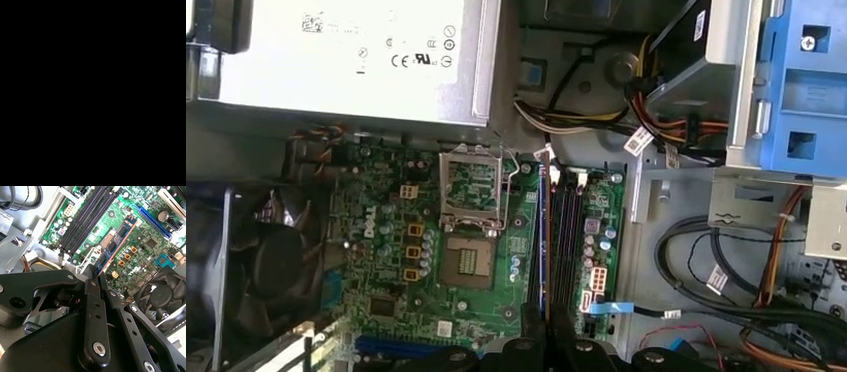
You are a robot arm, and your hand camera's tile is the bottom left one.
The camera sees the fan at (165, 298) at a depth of 0.263 m.
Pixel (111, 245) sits 0.155 m from the camera.
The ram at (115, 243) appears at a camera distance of 0.149 m.
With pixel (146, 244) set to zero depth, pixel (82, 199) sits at -0.059 m.
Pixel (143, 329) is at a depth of 0.103 m.
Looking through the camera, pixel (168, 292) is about 0.264 m away.
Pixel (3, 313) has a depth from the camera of 0.062 m.
